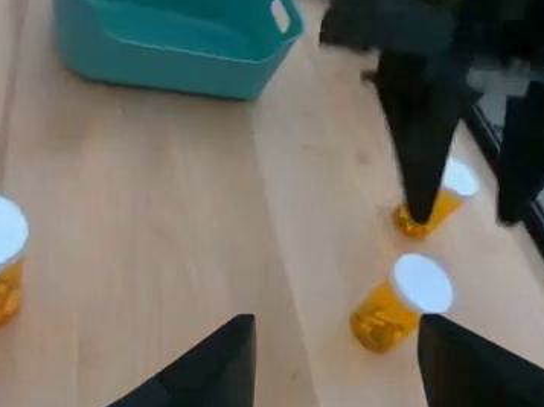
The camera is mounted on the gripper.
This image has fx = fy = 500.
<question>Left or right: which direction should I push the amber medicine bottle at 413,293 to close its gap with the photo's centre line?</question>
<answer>Left.</answer>
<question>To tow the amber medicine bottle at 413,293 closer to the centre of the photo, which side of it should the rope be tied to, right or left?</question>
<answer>Left.</answer>
